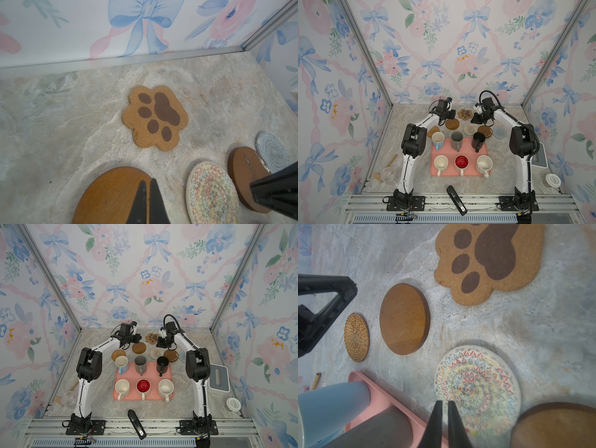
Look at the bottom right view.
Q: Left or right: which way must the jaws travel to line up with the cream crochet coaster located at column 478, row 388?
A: right
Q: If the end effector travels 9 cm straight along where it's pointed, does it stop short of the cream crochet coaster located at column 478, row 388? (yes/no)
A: No
